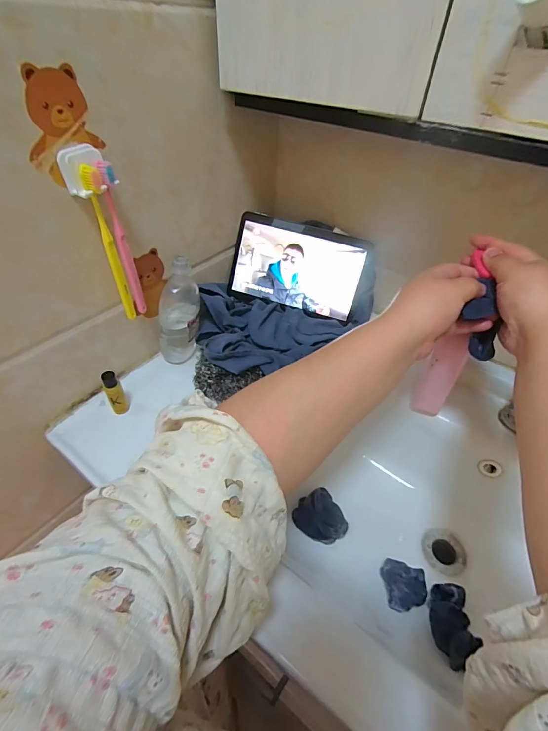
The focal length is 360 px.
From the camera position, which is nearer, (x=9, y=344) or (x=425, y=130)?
(x=425, y=130)

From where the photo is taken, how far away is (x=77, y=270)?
1.370ft

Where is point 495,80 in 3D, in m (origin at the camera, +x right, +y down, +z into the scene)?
(0.193, -0.248, 0.312)

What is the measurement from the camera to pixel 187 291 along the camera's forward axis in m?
0.51

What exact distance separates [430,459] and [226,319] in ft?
1.24

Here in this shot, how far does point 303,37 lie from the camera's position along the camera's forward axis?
0.37 metres

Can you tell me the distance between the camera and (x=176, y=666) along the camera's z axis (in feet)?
0.64

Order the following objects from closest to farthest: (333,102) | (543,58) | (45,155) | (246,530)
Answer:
(246,530)
(543,58)
(45,155)
(333,102)

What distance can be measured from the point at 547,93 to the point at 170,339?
0.49 m

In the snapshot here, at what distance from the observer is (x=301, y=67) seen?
1.263 feet

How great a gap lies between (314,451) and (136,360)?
363 mm

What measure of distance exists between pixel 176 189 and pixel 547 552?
0.53 meters

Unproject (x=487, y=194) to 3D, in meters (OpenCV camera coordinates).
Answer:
(0.274, -0.219, 0.459)

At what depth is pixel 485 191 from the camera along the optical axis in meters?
0.46

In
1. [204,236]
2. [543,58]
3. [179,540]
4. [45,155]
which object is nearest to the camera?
[179,540]

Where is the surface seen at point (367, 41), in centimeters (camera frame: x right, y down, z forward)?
(9.0, -31.4, 34.8)

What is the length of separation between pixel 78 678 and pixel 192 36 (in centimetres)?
55.6

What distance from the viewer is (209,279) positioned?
605mm

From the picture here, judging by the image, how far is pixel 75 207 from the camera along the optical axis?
382mm

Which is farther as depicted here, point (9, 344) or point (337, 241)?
point (337, 241)

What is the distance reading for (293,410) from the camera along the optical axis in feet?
0.98

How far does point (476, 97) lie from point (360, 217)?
0.24 meters

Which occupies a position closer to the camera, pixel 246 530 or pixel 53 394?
pixel 246 530
